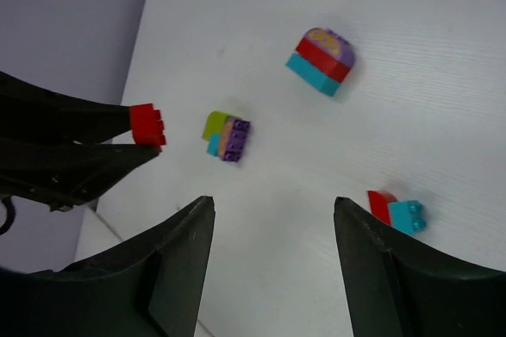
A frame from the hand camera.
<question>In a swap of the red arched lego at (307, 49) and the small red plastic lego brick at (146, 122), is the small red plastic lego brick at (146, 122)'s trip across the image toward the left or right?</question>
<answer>Right.</answer>
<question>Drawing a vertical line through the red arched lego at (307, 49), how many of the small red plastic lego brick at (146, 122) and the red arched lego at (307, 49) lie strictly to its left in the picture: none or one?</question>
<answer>One.</answer>
